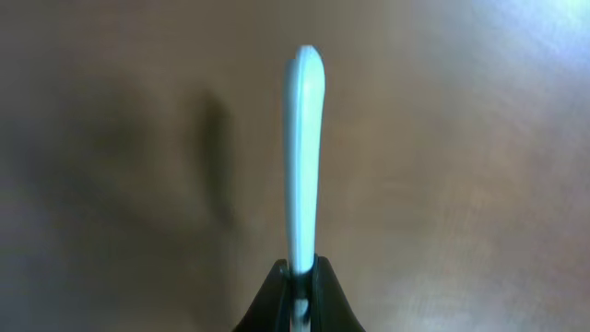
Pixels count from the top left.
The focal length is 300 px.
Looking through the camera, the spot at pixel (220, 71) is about 0.133 metres away.
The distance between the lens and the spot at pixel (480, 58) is 0.121 metres.
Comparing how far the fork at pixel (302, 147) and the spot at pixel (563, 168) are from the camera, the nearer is the fork at pixel (302, 147).
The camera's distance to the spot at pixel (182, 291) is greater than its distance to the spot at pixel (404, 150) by 0.042 metres.
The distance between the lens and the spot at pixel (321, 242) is 0.157 metres.
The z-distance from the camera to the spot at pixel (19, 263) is 0.185 metres.
